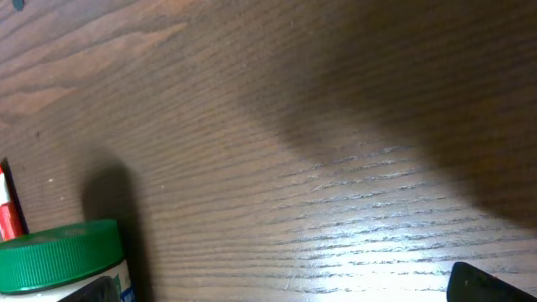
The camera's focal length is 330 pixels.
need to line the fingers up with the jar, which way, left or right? left
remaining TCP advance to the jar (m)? 0.063 m
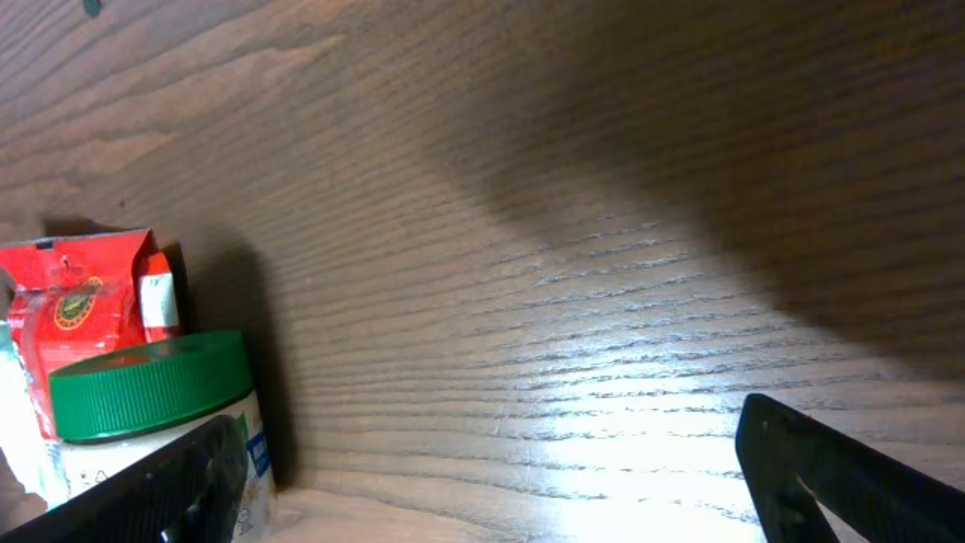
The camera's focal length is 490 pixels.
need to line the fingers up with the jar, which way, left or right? left
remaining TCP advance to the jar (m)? 0.062 m
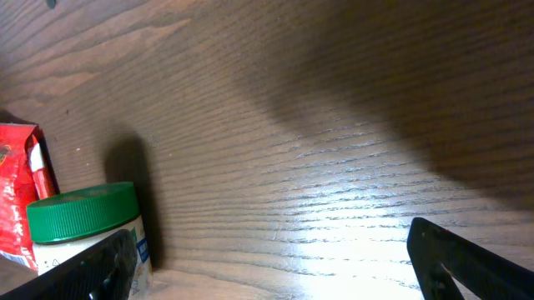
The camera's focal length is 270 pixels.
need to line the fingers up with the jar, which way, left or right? left
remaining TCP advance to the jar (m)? 0.062 m
